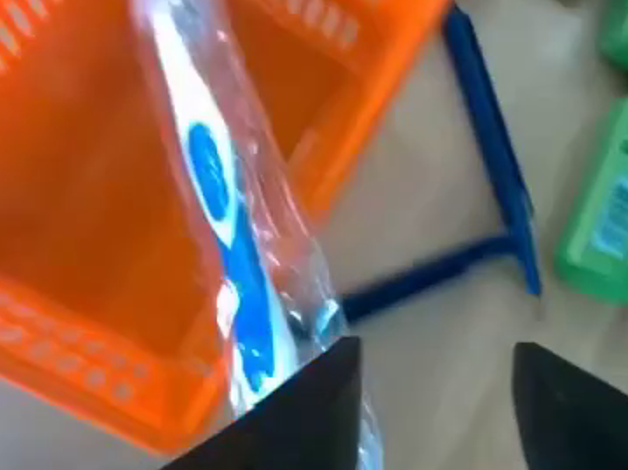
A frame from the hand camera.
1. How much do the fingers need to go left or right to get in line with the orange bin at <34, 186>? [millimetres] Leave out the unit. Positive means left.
118
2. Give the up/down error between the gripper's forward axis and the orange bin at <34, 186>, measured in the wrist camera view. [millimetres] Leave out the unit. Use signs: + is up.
23
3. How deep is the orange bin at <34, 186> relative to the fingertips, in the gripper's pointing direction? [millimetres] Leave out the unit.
73
